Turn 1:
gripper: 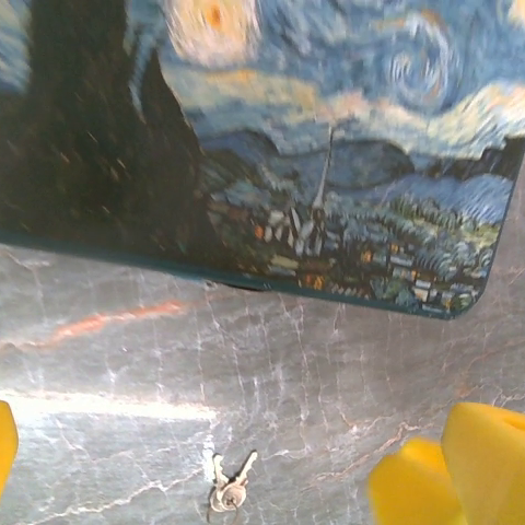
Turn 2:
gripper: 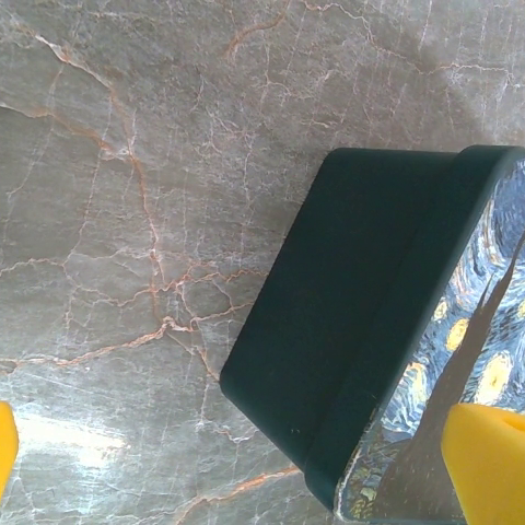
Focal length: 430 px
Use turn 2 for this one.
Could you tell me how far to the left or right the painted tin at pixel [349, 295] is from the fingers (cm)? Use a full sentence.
The left/right gap between the gripper fingers and the painted tin at pixel [349, 295] measures 4.2 cm to the right.

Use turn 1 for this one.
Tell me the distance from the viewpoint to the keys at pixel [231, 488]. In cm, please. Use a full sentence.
Measured from the camera, the keys at pixel [231, 488] is 21.1 cm away.

